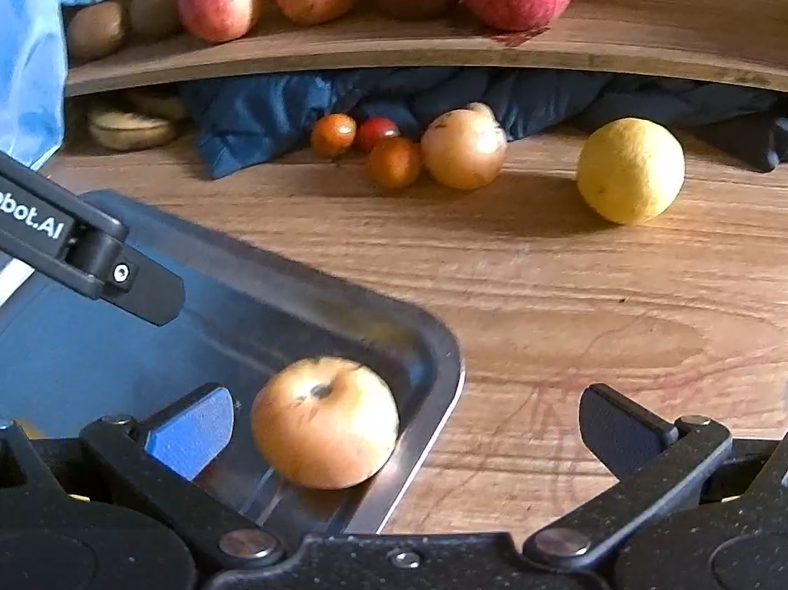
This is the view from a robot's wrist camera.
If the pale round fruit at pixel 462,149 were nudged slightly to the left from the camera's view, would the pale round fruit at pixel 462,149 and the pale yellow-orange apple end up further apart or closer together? closer together
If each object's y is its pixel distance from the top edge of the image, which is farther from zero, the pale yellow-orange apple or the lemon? the pale yellow-orange apple
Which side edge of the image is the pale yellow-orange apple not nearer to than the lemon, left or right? right
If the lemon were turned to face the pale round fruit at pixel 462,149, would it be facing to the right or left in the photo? left
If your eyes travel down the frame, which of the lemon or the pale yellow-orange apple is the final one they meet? the pale yellow-orange apple
